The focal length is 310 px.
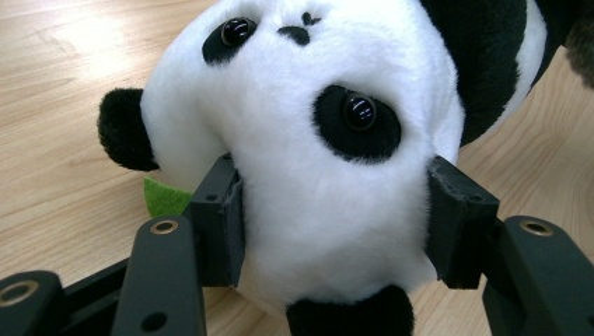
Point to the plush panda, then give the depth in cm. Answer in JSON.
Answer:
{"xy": [322, 140], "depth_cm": 7.8}

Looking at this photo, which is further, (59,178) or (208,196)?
(59,178)

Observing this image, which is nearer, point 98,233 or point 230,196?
point 230,196

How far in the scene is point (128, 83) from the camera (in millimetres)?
187

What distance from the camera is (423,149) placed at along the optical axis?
0.267ft

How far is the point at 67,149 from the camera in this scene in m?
0.154

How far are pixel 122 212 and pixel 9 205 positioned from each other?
0.046 m

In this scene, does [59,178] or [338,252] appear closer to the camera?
[338,252]

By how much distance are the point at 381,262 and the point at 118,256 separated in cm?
11.4

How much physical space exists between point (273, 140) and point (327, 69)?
29 millimetres

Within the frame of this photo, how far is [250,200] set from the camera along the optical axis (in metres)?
0.084

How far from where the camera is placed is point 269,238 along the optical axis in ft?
0.270

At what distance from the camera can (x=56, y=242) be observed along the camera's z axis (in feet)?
0.424

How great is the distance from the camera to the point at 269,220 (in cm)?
8.2

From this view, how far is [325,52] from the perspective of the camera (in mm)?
90

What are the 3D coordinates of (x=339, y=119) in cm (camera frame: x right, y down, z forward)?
(1.1, -1.3, 7.9)

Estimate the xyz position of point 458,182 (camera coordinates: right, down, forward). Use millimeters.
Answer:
(41, 4, 76)

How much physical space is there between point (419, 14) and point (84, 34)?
0.701 ft
